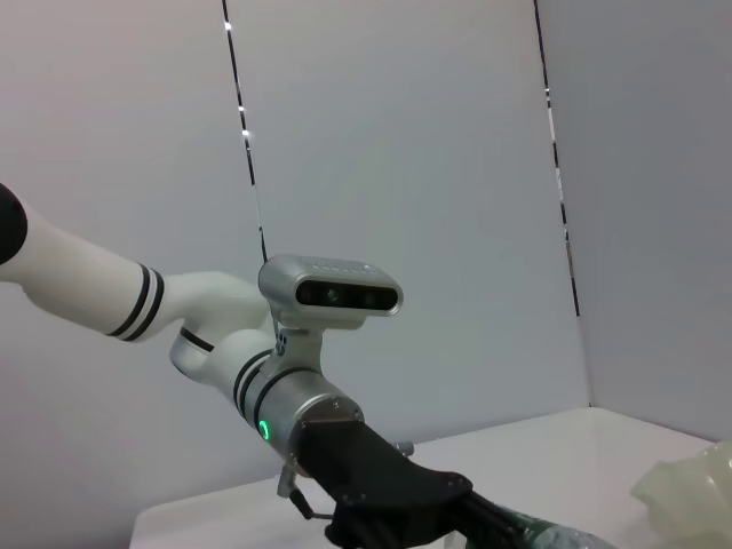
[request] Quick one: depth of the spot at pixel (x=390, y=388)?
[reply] about 88.9 cm
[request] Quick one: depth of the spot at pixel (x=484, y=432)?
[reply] about 89.4 cm
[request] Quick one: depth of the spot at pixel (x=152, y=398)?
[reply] about 82.3 cm
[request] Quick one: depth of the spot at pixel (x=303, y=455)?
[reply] about 44.0 cm
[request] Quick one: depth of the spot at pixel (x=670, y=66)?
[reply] about 70.9 cm
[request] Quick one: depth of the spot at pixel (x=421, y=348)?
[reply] about 89.8 cm
